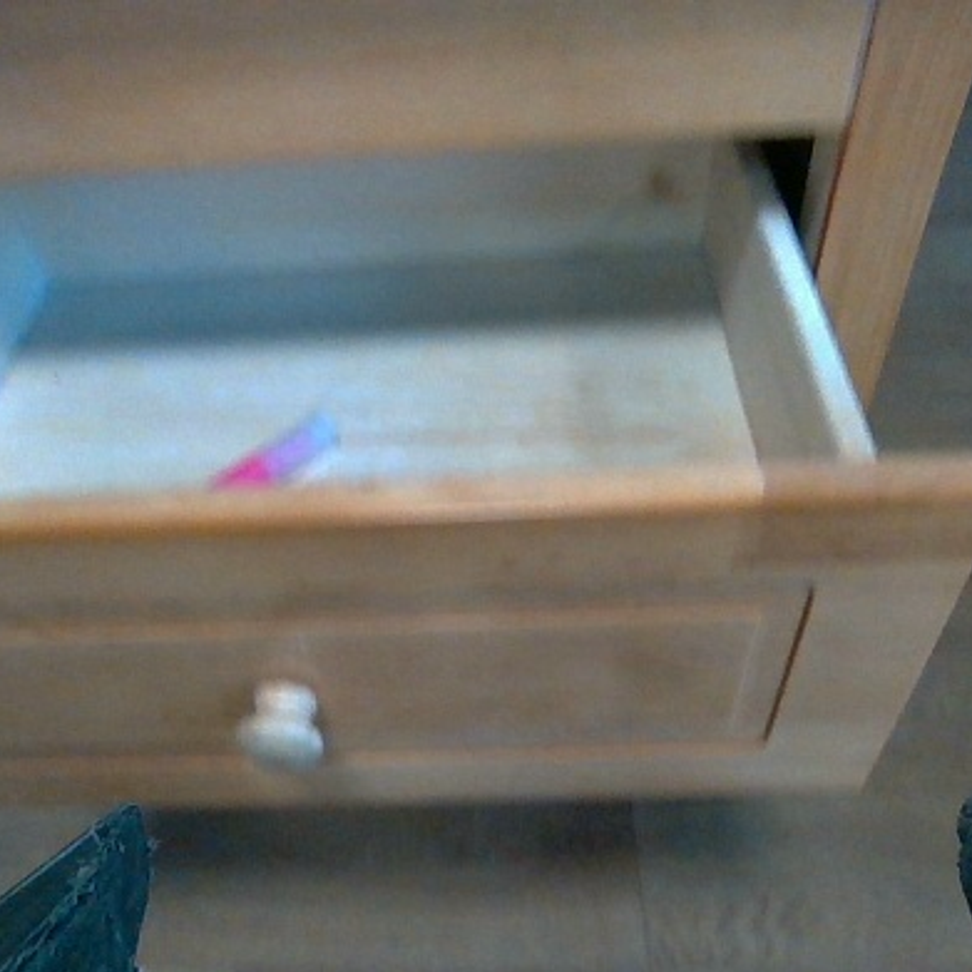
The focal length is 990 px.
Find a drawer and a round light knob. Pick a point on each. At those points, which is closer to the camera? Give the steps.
Drawer: pixel (408, 533), depth ≈ 25.2 cm
Round light knob: pixel (284, 722), depth ≈ 30.4 cm
Depths: 25.2 < 30.4
Closer: drawer
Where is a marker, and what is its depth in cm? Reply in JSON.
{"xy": [277, 453], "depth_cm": 39.5}
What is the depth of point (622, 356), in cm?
41.7
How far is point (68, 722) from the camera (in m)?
0.327
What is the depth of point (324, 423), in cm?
40.9
